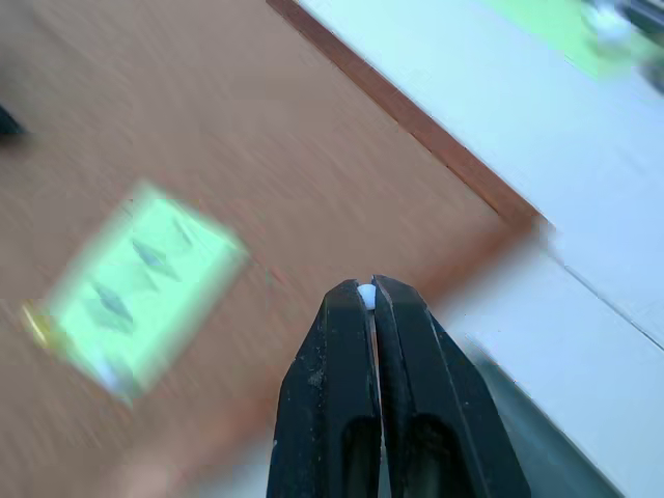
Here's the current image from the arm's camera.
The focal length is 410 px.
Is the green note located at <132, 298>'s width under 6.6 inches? yep
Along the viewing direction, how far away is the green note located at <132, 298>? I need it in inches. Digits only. 6.7
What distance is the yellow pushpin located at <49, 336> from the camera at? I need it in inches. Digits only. 6.2
